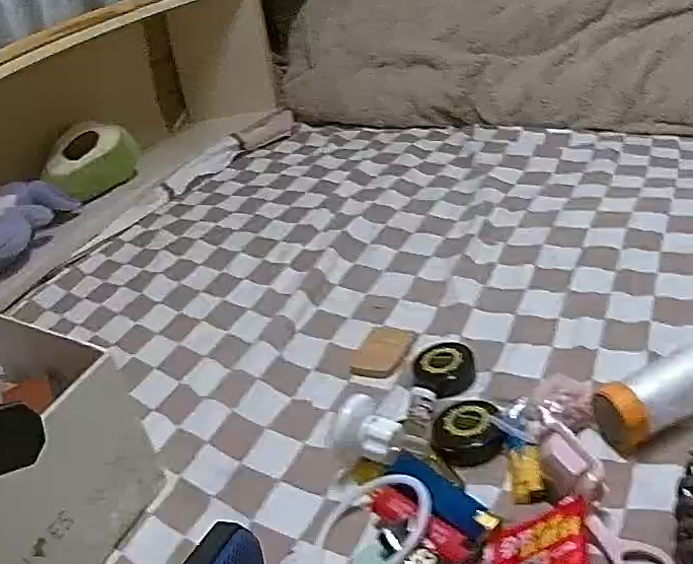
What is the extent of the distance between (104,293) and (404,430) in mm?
470

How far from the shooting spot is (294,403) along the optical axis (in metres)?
0.494

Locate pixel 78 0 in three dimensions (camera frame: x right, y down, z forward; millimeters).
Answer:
(-559, -543, 1066)

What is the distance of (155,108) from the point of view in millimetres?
1219

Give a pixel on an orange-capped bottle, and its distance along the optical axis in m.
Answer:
(656, 401), 0.343 m

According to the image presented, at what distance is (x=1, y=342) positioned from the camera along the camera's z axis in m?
0.498

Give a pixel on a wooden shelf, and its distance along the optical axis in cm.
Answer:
[49,98], 99.7 cm

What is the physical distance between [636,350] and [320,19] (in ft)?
2.849

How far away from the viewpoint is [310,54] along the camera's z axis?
107.9cm

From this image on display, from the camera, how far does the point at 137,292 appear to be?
0.704m

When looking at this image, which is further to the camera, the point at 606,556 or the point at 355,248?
the point at 355,248

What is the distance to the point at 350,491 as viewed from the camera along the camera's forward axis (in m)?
0.399

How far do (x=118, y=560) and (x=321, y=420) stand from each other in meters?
0.187

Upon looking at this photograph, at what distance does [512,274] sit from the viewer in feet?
1.870

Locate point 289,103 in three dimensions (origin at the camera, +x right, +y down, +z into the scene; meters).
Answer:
(-0.115, -0.318, 1.105)

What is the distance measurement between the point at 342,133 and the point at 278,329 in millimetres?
531

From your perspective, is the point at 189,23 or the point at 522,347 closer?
the point at 522,347

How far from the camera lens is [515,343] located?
0.484 meters

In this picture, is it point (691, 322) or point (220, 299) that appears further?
point (220, 299)
